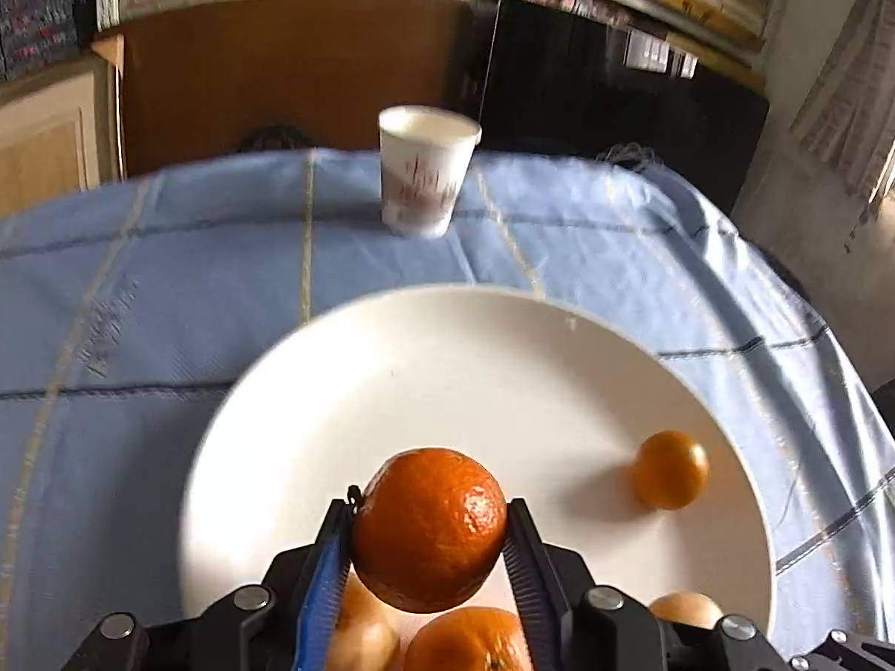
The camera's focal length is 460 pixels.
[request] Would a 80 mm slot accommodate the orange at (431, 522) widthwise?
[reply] yes
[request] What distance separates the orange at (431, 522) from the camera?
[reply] ~0.10 m
